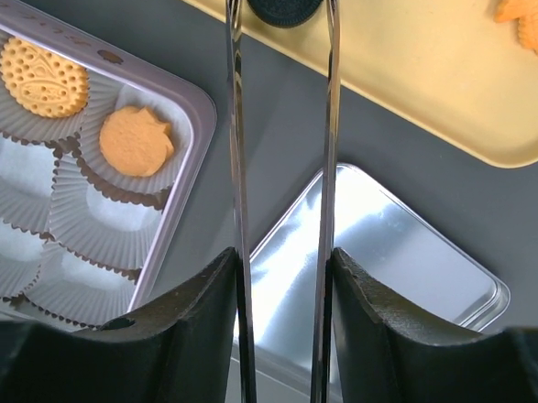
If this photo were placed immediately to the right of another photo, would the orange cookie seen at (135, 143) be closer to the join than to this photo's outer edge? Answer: Yes
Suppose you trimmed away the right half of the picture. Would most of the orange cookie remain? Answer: Yes
